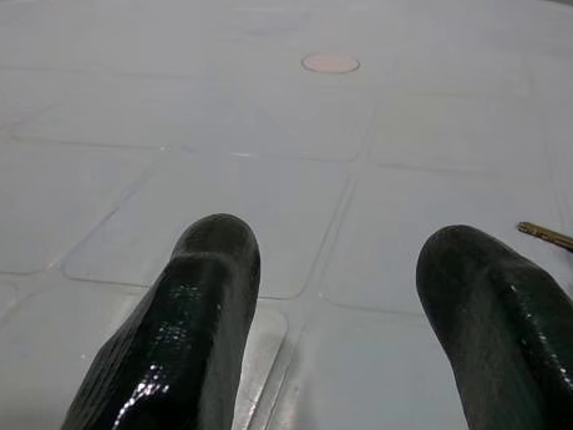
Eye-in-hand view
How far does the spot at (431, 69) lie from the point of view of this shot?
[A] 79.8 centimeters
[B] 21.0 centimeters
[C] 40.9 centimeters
C
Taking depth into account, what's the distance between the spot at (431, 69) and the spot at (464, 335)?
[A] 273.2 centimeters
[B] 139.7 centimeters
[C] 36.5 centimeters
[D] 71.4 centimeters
C
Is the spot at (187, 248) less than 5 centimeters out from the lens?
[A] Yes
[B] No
B
